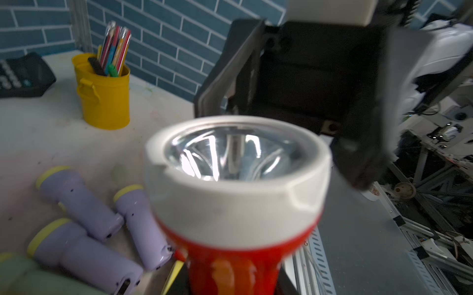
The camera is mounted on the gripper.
the flashlight at column 59, row 184 z-depth (cm) ... 23.0
the yellow pencil cup at column 104, row 92 range from camera (cm) ... 32.1
the flashlight at column 59, row 184 len (cm) ... 12.6
